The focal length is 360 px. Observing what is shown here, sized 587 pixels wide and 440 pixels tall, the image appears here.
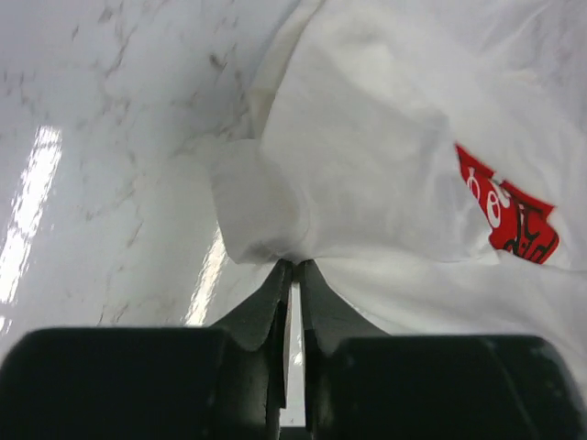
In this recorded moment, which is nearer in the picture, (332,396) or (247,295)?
(332,396)

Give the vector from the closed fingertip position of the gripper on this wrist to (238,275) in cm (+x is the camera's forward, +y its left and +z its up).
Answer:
(14.3, 4.8, -2.5)

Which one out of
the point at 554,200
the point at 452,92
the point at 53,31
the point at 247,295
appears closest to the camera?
the point at 53,31

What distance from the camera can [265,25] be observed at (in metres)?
0.268

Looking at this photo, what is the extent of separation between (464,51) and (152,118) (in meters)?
0.299

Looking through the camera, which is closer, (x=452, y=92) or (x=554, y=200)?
(x=452, y=92)

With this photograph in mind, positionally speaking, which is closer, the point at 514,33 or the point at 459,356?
the point at 459,356

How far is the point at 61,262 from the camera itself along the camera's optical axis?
0.767 feet

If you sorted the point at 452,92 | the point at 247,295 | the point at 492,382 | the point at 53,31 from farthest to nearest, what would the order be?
the point at 452,92
the point at 247,295
the point at 53,31
the point at 492,382

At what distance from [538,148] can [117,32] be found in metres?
0.474

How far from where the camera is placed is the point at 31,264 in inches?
8.92

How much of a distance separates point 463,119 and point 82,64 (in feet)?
1.101

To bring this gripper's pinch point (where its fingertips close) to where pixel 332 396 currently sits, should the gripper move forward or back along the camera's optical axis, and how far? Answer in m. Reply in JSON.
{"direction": "back", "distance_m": 0.107}

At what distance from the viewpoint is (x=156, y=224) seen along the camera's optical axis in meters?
0.257

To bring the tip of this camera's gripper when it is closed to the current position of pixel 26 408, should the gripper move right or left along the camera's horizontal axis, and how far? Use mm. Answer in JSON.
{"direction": "left", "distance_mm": 21}

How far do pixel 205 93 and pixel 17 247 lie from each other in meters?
0.157

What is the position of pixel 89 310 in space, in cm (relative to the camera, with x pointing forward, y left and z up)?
(24.6, 14.5, -6.1)

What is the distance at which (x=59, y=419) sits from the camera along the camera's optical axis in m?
0.029

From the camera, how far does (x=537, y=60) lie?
422 millimetres

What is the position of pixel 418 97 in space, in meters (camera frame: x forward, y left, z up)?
(0.326, -0.110, 0.113)

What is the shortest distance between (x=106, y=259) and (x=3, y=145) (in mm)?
91

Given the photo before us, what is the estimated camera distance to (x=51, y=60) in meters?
0.214

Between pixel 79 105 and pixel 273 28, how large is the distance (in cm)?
14.8

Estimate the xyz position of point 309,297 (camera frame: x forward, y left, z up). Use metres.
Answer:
(0.100, -0.003, -0.021)

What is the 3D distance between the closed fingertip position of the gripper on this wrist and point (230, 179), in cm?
13.3

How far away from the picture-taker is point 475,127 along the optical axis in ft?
1.244

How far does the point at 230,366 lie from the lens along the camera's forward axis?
0.035 meters
